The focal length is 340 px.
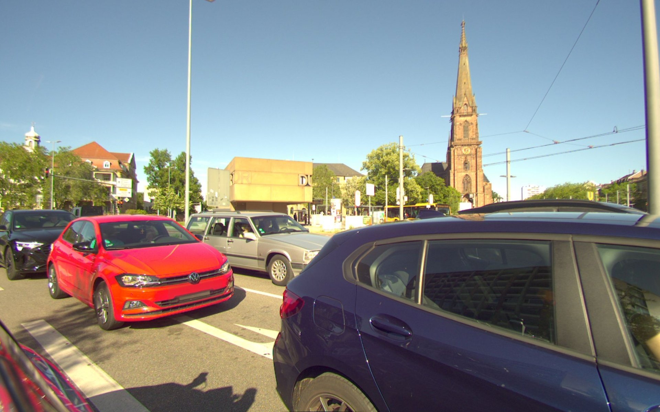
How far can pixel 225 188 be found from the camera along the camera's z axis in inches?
599

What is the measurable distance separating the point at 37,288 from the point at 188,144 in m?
10.4

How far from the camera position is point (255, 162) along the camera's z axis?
126ft

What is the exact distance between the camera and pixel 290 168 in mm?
39901

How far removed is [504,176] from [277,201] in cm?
2308

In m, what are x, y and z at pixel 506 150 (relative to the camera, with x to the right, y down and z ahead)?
(15.98, -4.63, 30.12)

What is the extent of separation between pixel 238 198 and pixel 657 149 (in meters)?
34.8

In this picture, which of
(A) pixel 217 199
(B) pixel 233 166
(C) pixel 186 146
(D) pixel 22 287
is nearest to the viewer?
(D) pixel 22 287

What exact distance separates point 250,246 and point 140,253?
2710 millimetres

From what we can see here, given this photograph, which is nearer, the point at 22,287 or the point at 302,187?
the point at 22,287

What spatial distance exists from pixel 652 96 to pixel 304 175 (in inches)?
1386

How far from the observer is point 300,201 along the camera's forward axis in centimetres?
4024

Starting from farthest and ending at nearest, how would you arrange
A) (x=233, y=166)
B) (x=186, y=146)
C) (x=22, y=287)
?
(x=233, y=166), (x=186, y=146), (x=22, y=287)

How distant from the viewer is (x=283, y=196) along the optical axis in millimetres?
39497

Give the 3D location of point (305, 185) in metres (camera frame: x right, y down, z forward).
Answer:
(-2.36, -2.28, 40.53)

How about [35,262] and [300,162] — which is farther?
[300,162]

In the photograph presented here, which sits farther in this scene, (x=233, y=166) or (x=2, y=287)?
(x=233, y=166)

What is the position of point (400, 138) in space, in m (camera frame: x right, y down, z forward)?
(5.64, -4.84, 25.53)

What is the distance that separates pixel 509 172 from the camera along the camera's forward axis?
30.0 meters

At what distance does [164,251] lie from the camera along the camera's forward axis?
186 inches

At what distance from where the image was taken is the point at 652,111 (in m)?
6.55

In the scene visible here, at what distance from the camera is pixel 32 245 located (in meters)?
7.67

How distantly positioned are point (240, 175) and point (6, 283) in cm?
3066
